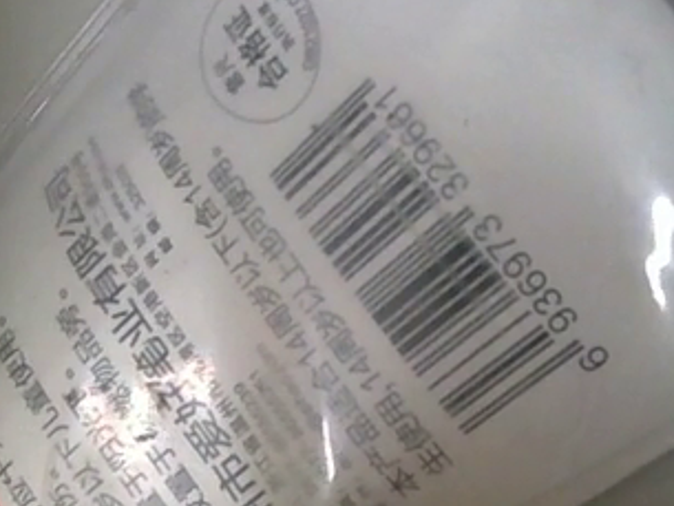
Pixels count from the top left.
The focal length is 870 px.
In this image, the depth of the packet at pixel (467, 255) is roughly 0.084 meters.
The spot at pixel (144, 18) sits 0.109 meters from the camera.
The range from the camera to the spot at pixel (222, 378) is 0.092 meters.
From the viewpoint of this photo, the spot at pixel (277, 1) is 0.098 meters away.
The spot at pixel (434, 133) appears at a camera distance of 0.087 meters.
